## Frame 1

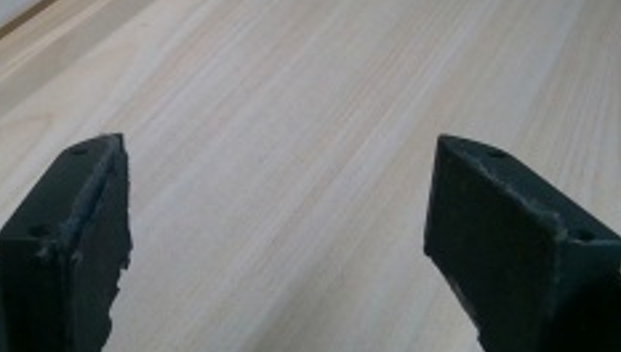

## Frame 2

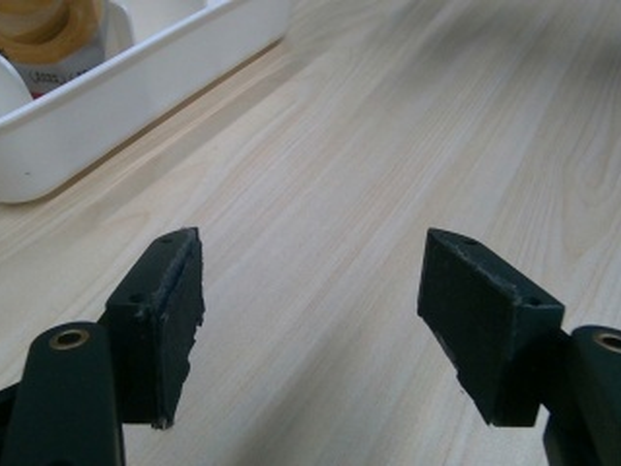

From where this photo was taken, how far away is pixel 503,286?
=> About 76 mm.
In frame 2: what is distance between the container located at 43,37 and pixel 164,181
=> Roughly 80 mm in a straight line.
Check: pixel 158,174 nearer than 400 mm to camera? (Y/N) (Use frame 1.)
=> Y
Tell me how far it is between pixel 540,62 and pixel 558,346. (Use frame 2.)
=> About 283 mm apart.
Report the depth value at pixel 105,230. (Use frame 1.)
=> 80 mm from the camera.
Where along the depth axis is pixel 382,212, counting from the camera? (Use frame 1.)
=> Roughly 183 mm.
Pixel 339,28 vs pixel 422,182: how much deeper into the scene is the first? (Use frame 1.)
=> Approximately 35 mm.
